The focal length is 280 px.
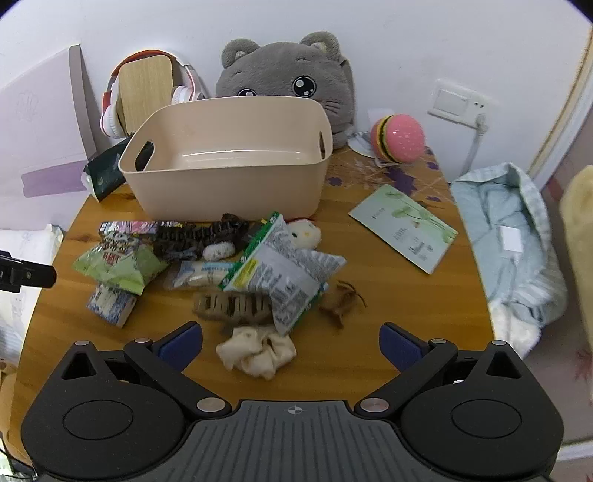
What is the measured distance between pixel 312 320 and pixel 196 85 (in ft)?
1.531

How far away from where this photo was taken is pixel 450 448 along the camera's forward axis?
38mm

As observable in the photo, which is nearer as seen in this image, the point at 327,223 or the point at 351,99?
the point at 327,223

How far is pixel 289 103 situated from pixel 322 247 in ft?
0.819

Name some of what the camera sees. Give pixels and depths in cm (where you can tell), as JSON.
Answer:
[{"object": "wooden table", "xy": [389, 315], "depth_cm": 33.2}, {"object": "cream scrunchie", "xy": [258, 354], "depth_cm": 26.9}, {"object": "beige bin", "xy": [225, 163]}, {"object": "green-edged foil pouch", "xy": [282, 274]}, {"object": "white wrapped bar", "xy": [200, 276], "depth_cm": 33.0}]

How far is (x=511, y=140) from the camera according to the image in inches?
21.31

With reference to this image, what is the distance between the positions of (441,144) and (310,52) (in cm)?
40.5

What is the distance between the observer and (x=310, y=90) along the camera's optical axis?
0.441 meters

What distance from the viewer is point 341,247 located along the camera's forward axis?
388 mm

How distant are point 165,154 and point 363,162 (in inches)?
14.81

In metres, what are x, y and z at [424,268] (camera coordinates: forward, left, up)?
(0.370, -0.189, -0.017)

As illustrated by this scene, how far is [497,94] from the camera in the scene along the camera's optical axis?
447 millimetres

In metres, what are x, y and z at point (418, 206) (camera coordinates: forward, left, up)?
(0.436, -0.213, 0.088)

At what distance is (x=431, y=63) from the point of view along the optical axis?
41.9cm

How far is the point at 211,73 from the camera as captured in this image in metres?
0.436

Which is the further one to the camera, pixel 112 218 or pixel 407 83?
pixel 407 83

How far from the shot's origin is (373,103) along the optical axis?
0.513m
